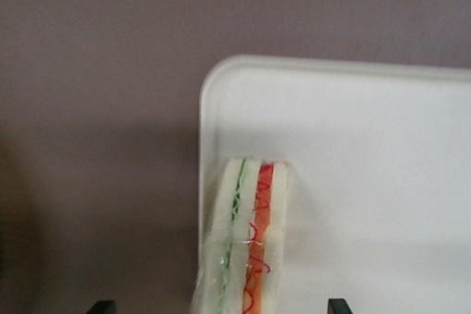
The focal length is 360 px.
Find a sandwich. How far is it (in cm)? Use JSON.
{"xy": [241, 268], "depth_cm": 22.7}
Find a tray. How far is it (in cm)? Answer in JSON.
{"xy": [413, 200], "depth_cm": 28.1}
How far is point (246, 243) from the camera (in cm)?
23.1
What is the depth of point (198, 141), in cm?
29.2
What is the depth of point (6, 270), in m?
0.349
